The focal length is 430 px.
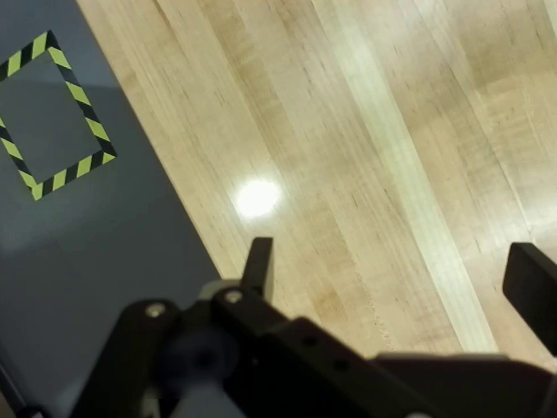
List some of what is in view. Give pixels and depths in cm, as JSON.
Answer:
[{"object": "light wooden table", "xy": [313, 146], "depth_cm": 33.5}]

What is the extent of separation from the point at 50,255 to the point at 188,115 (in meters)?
1.836

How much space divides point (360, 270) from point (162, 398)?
282 millimetres

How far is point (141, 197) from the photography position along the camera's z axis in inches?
65.10

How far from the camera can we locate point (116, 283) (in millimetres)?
1843

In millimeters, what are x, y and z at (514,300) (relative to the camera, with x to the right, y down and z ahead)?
(85, 33, 147)

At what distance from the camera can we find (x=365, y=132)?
31.8cm

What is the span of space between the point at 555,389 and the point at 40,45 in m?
1.888

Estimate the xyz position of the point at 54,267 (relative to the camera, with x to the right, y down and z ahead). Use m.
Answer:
(-0.969, 0.254, 1.946)

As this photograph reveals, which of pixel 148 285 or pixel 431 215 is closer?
pixel 431 215

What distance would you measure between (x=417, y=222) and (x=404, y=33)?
138 millimetres

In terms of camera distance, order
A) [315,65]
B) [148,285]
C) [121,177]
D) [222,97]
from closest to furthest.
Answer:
1. [315,65]
2. [222,97]
3. [121,177]
4. [148,285]

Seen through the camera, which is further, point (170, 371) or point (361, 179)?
point (361, 179)

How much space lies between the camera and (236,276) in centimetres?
39.6

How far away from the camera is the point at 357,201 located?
336 mm

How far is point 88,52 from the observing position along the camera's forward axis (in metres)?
1.543

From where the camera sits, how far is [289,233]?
1.197ft

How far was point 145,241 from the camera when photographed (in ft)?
5.625
